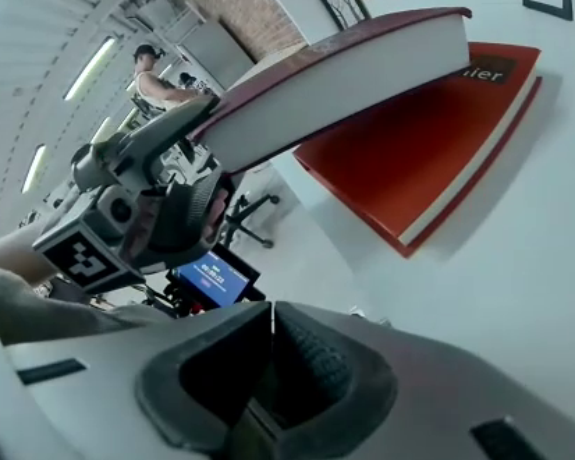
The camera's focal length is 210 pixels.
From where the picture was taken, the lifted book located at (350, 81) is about 12.1 centimeters away.
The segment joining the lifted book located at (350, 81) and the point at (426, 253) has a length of 13.3 centimeters.
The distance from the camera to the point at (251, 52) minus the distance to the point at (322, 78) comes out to 184.2 centimeters.
